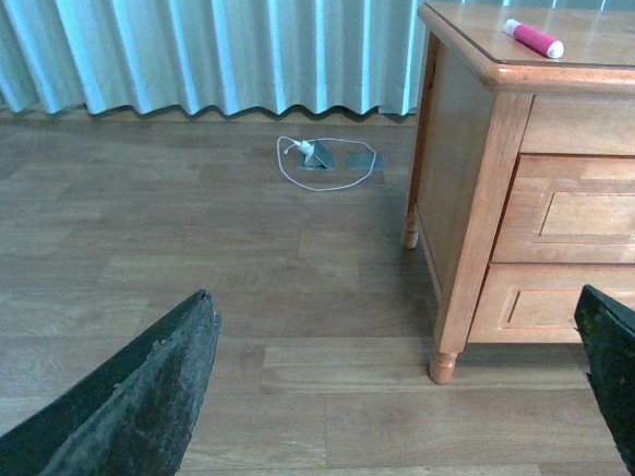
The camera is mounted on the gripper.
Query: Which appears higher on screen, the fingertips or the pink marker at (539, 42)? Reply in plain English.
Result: The pink marker at (539, 42) is higher in the image.
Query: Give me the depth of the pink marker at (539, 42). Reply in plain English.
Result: It's 42.8 cm away.
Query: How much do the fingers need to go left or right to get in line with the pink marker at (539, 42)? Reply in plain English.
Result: Roughly 17.9 cm right for the pink marker at (539, 42).
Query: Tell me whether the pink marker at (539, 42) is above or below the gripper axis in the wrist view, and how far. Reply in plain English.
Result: Around 0.6 cm up, I think.
